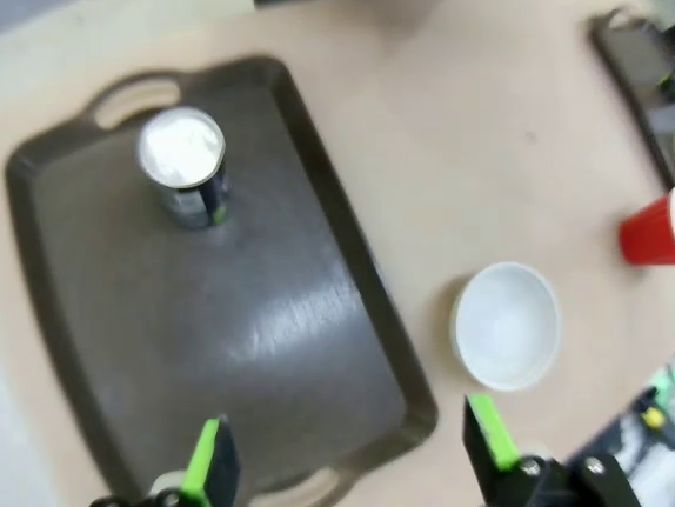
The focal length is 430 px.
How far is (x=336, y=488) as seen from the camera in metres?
0.317

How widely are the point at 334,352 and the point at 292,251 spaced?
3.66 inches

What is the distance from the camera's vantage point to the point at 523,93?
46.1 centimetres

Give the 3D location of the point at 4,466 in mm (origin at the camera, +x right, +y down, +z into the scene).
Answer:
(-306, 197, 268)

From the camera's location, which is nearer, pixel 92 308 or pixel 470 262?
pixel 92 308

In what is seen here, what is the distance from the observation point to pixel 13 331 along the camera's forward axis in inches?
11.59

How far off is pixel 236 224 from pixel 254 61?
0.153 m

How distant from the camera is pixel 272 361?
34.0 centimetres

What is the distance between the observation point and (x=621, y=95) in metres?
0.518

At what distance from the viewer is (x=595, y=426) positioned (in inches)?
16.00

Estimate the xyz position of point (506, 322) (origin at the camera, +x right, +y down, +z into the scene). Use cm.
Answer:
(16.7, 6.9, 39.7)

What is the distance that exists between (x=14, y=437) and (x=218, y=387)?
0.675ft

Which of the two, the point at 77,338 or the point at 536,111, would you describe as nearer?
the point at 77,338

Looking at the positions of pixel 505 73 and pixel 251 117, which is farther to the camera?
pixel 505 73

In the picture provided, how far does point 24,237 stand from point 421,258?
360 millimetres

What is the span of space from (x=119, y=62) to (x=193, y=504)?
1.343 ft

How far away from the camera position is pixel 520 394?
0.391 m

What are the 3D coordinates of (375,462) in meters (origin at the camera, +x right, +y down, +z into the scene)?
(0.033, 0.176, 0.328)

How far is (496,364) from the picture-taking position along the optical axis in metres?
0.383

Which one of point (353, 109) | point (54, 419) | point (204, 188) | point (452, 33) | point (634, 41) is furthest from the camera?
point (634, 41)

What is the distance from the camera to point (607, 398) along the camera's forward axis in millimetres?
416

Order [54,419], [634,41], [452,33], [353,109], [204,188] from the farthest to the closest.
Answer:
[634,41] > [452,33] > [353,109] > [54,419] > [204,188]

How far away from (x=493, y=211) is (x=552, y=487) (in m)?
0.367
